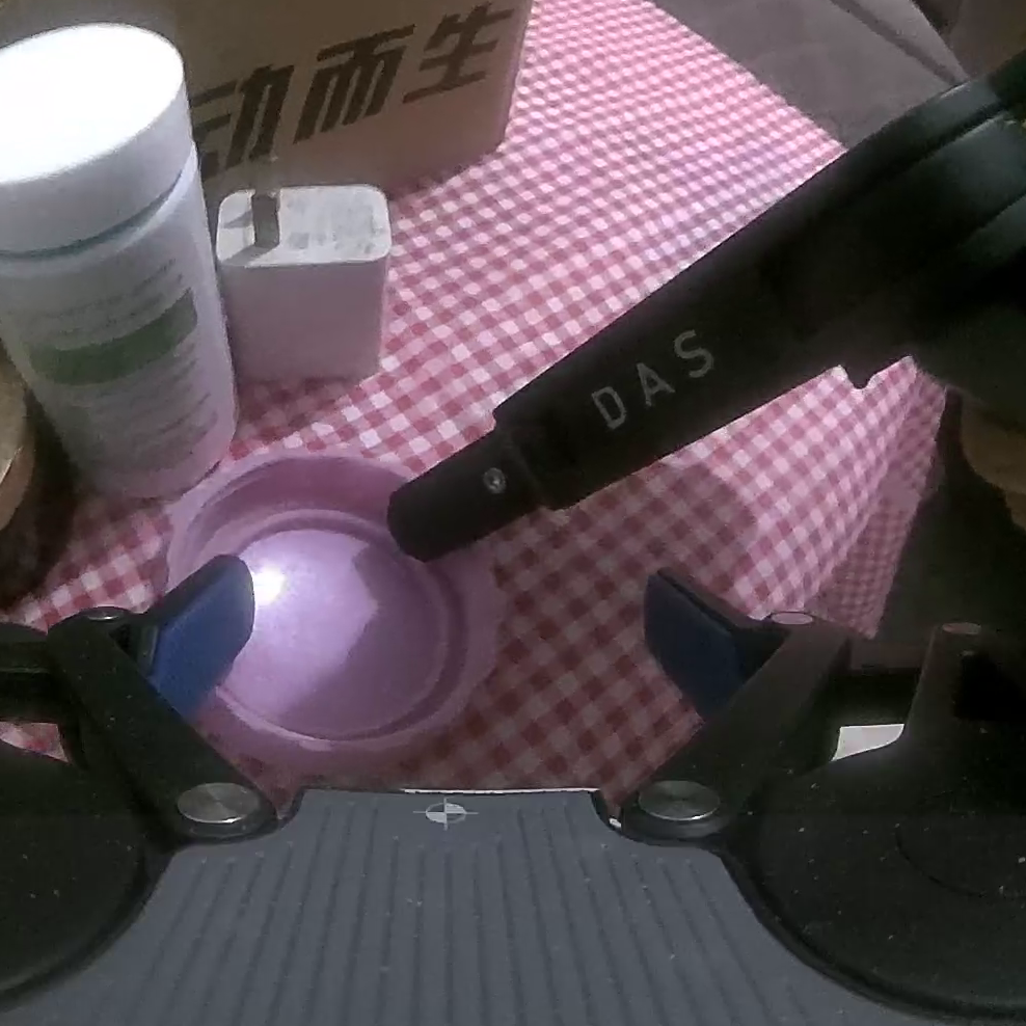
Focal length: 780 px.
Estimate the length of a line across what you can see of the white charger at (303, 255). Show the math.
Physical span ≈ 5.4 cm
Endpoints: (301, 185), (307, 381)
Span in pixels = √((307 − 301)² + (381 − 185)²) = 196 px
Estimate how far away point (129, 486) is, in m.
0.184
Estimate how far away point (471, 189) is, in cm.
27.1
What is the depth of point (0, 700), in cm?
8.2
